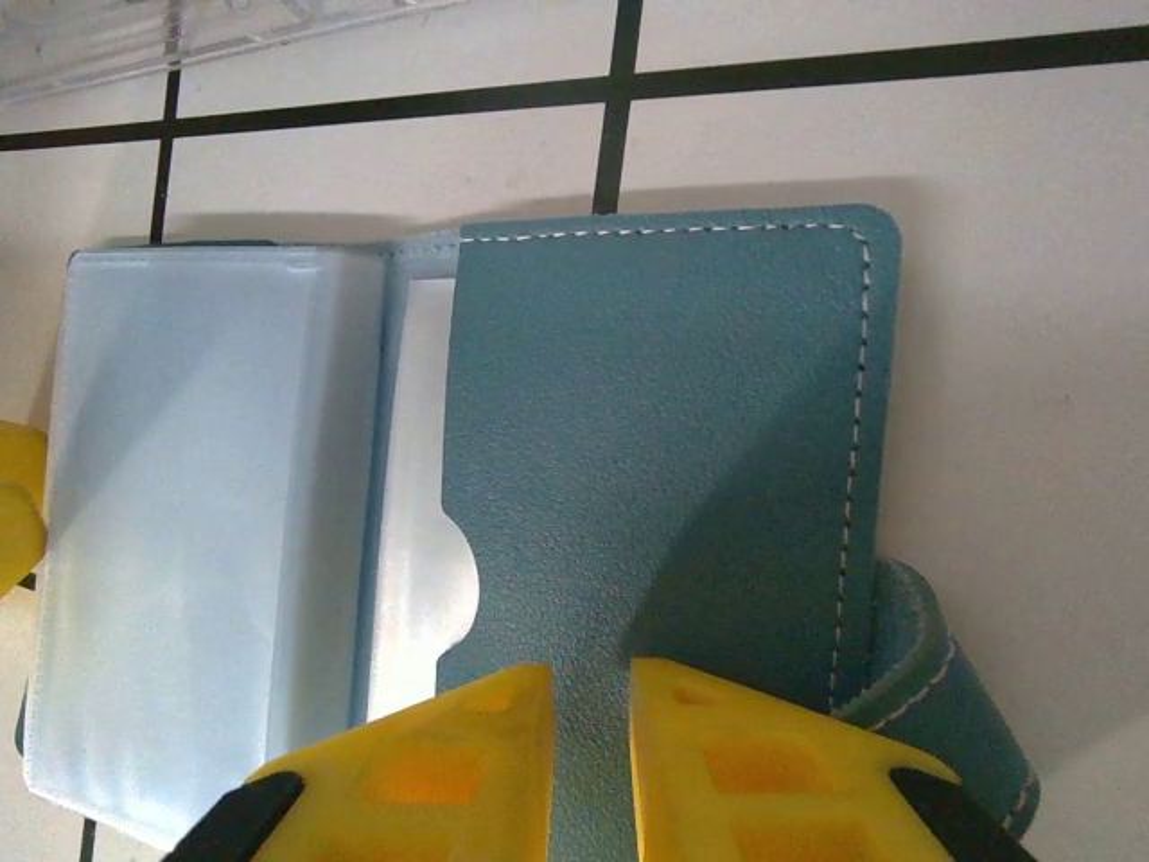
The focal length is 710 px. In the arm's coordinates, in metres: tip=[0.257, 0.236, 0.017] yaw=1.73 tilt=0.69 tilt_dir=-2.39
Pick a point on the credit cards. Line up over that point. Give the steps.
Credit cards: at (424, 595)
Going straight down, the gripper lands at: (591, 699)
Error right in the image ≈ -0.028 m
Error up in the image ≈ 0.013 m
Image right, in the arm's axes = (cos(yaw), sin(yaw)) = (cos(1.73), sin(1.73)) = (-0.159, 0.987)
Image up, in the arm's axes = (-sin(yaw), cos(yaw)) = (-0.987, -0.159)
Move = error right × image right + error up × image up = -0.028 × (-0.159, 0.987) + 0.013 × (-0.987, -0.159) = (-0.008, -0.030) m
New position = tip + move = (0.257, 0.236) + (-0.008, -0.030) = (0.249, 0.206) m
Distance to move = √((-0.008)² + (-0.030)²) = 0.031 m
Already lined up (within 0.02 m)? 0.031 ≥ 0.02, so no
